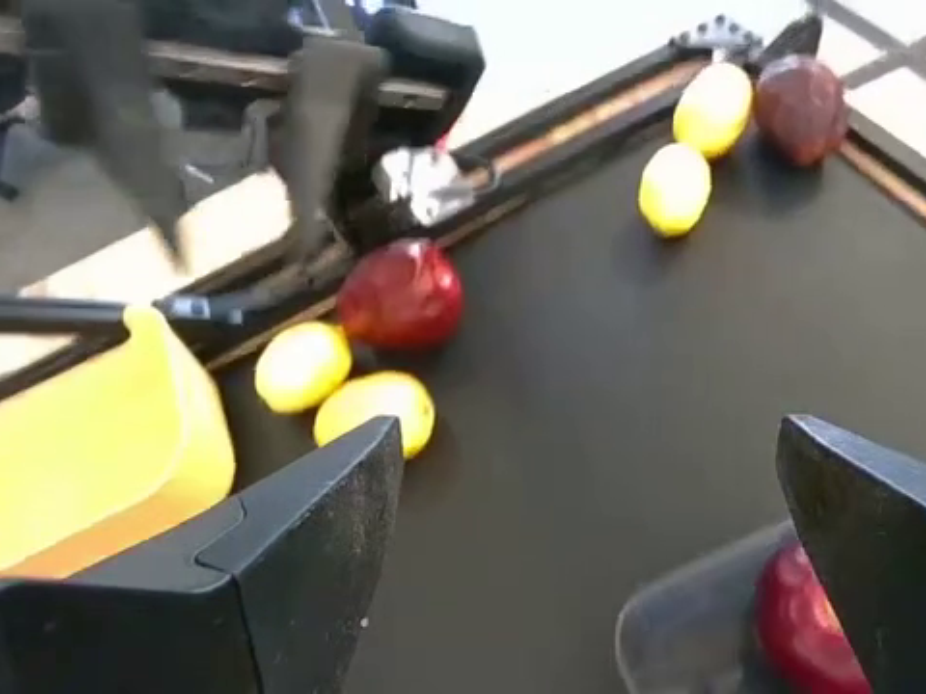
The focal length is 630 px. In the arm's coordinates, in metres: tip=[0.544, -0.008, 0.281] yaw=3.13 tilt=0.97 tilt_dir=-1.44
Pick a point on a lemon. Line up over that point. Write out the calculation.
Lemon: at (303, 365)
Spot straight below the gripper: (670, 670)
Gap right in the picture ≈ -0.226 m
Gap up in the picture ≈ 0.183 m
Picture right, in the arm's axes = (cos(yaw), sin(yaw)) = (cos(3.13), sin(3.13)) = (-1.000, 0.012)
Picture up, in the arm's axes = (-sin(yaw), cos(yaw)) = (-0.012, -1.000)
Move = gap right · picture right + gap up · picture up = -0.226 · (-1.000, 0.012) + 0.183 · (-0.012, -1.000) = (0.224, -0.186) m
Goal = tip + move = (0.544, -0.008) + (0.224, -0.186) = (0.768, -0.194) m
Length of the move = √(0.224² + (-0.186)²) = 0.291 m
Lined up before moving (within 0.02 m)? 0.291 ≥ 0.02, so no
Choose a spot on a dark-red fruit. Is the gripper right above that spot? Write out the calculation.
Dark-red fruit: at (402, 292)
Spot straight below the gripper: (670, 670)
Gap right in the picture ≈ -0.153 m
Gap up in the picture ≈ 0.220 m
Picture right, in the arm's axes = (cos(yaw), sin(yaw)) = (cos(3.13), sin(3.13)) = (-1.000, 0.012)
Picture up, in the arm's axes = (-sin(yaw), cos(yaw)) = (-0.012, -1.000)
Move = gap right · picture right + gap up · picture up = -0.153 · (-1.000, 0.012) + 0.220 · (-0.012, -1.000) = (0.150, -0.222) m
Goal = tip + move = (0.544, -0.008) + (0.150, -0.222) = (0.694, -0.230) m
Length of the move = √(0.150² + (-0.222)²) = 0.268 m
Lined up (within 0.02 m)? 0.268 ≥ 0.02, so no
